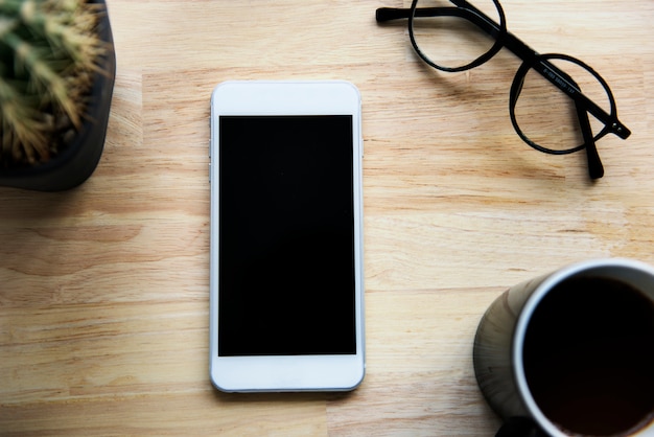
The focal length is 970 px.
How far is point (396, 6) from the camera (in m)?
0.466
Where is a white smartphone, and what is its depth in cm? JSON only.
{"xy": [286, 237], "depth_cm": 45.1}
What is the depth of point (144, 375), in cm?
44.6
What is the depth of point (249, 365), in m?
0.445
